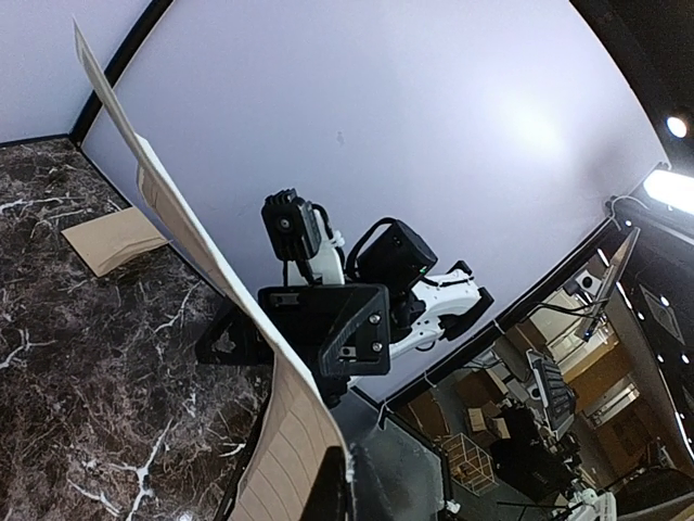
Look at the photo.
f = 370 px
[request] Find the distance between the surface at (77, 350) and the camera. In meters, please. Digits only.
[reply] 0.412
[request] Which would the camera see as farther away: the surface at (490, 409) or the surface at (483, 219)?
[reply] surface at (490, 409)
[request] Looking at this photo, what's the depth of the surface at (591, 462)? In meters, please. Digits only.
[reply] 3.760
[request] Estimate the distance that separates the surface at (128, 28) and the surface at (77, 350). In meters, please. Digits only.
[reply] 0.661
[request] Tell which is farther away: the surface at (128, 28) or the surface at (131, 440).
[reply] surface at (128, 28)
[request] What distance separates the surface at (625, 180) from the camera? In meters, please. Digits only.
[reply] 0.615
